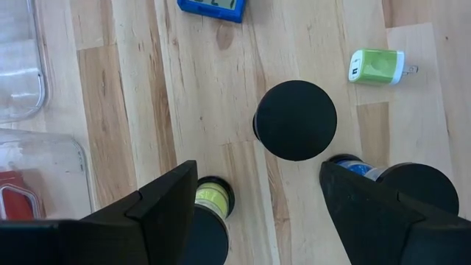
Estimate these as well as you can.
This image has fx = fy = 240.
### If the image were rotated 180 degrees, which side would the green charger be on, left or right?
Left

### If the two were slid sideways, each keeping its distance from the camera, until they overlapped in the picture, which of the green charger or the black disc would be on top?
The black disc

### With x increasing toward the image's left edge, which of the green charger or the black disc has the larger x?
The black disc

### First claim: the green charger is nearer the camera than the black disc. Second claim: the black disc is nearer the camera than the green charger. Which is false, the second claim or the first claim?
The first claim

